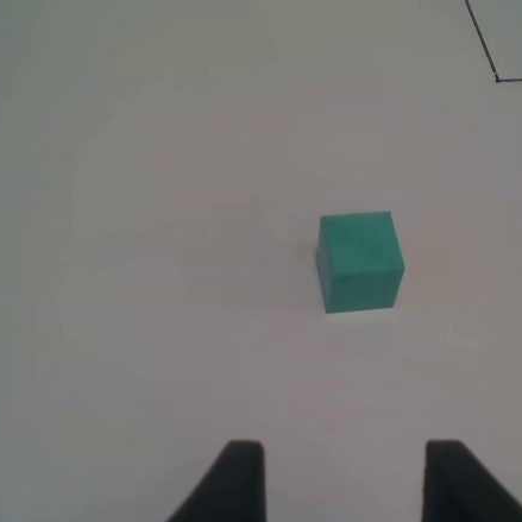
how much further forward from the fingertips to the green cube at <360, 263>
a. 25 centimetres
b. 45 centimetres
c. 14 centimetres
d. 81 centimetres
a. 25 centimetres
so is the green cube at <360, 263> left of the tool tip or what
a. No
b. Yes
a. No
